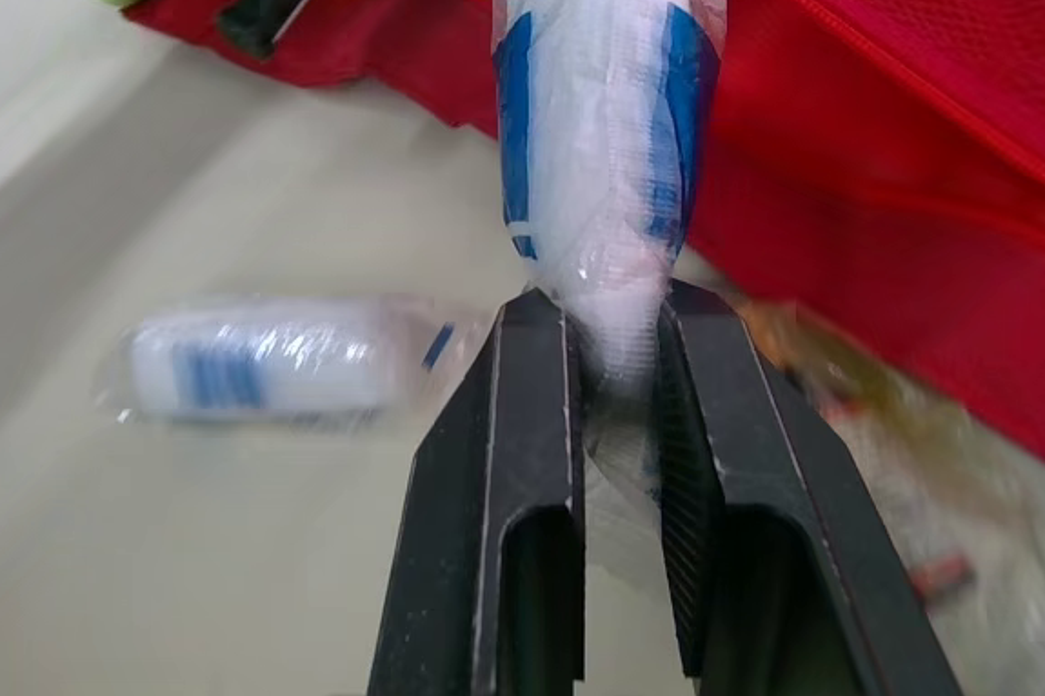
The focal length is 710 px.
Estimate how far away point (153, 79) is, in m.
0.25
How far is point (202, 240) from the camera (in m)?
0.21
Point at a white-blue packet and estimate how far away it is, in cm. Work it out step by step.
Location: (602, 100)
Endpoints: (506, 203), (693, 203)
Size in the image = 693 - 506 = 187 px
Actual size: about 2.5 cm
Distance = focal length * actual size / size in the image = 710 * 2.5 / 187 = 9.5 cm
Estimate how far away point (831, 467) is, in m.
0.06
